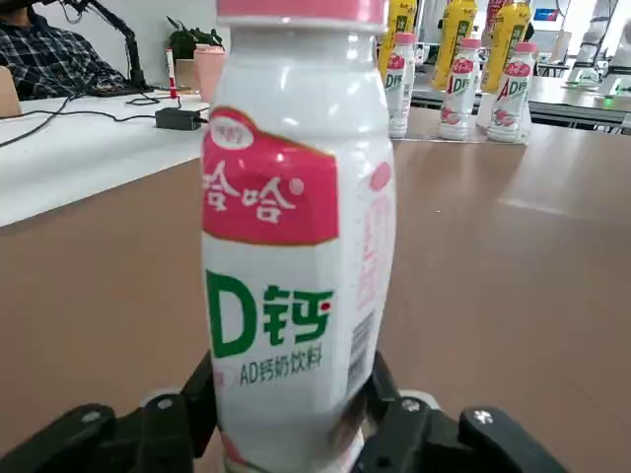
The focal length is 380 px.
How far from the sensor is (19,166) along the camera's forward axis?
1.757 ft

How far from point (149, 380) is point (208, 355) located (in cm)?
10.2

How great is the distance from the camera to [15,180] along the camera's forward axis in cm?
48.4

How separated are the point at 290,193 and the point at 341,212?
12 mm

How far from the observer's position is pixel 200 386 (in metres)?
0.12

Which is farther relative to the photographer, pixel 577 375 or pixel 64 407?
pixel 577 375

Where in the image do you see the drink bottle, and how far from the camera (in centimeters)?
[297, 247], 8.1 centimeters

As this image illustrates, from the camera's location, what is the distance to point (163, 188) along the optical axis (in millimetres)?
479

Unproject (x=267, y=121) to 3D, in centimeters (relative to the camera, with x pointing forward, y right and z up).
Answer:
(7.4, -1.0, 2.3)

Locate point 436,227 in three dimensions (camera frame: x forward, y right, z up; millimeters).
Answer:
(427, 133, 17)

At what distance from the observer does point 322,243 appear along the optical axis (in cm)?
8.1

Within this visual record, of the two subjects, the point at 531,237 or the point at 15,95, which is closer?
the point at 531,237

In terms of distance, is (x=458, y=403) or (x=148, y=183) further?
(x=148, y=183)

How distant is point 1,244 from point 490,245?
462 mm

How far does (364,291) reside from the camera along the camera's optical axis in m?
0.10

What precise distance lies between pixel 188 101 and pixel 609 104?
1800 mm

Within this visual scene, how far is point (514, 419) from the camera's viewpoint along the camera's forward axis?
0.21 m

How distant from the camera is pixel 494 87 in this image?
2.837 feet
